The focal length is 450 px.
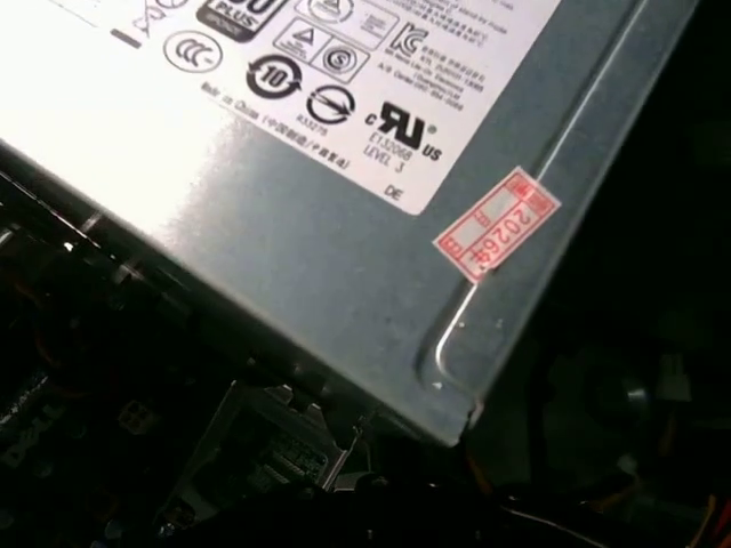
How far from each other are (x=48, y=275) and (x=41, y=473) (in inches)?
2.96

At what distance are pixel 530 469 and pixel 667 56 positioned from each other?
0.17 meters

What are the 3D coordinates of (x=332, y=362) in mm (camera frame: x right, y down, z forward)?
(-3, 8, 47)

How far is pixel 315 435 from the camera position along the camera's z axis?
0.18m

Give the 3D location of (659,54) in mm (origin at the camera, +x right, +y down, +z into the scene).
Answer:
(40, -31, 61)

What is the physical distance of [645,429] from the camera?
196mm

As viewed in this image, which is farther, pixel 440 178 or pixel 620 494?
pixel 620 494

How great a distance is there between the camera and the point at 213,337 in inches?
7.47

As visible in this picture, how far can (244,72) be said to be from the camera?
0.188 ft

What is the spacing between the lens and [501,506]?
0.10m

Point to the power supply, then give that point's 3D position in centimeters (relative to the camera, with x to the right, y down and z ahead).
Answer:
[344, 228], at (-0.2, -0.6, 5.1)

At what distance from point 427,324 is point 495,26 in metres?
0.04

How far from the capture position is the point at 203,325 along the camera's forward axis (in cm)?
19.1

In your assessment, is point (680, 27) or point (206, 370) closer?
point (680, 27)

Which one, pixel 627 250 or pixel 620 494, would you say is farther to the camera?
pixel 627 250

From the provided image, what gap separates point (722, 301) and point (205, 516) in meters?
0.20

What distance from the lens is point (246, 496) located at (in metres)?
0.17

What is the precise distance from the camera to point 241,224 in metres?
0.05
